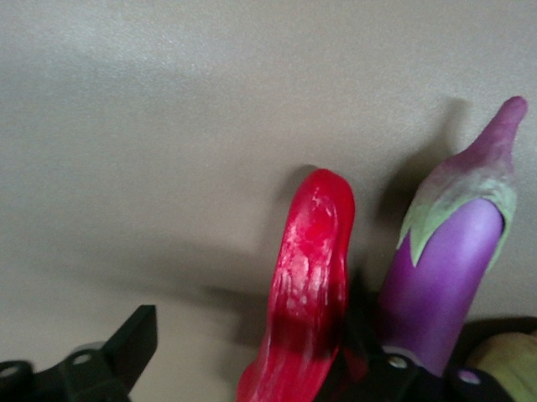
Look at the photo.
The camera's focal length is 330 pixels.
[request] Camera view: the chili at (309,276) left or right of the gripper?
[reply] right
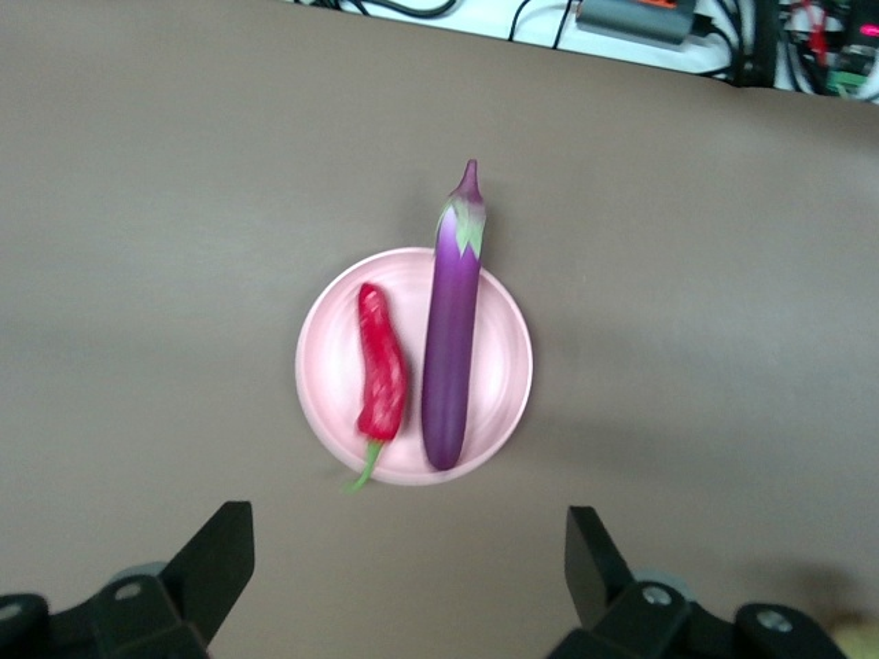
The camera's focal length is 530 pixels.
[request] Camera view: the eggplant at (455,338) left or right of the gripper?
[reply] right
